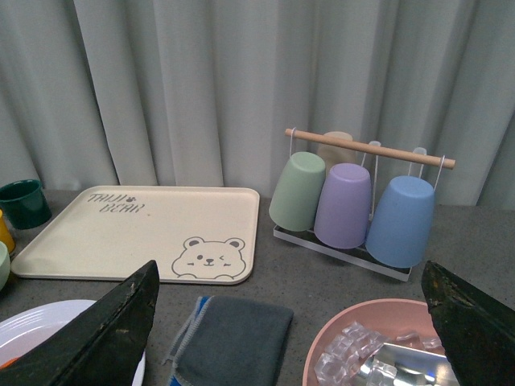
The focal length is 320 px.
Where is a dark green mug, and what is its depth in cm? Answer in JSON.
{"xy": [24, 204], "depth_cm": 58.2}
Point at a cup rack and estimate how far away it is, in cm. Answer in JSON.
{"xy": [356, 256], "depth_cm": 50.0}
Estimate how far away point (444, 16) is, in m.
0.500
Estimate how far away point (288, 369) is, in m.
0.362
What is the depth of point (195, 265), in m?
0.507
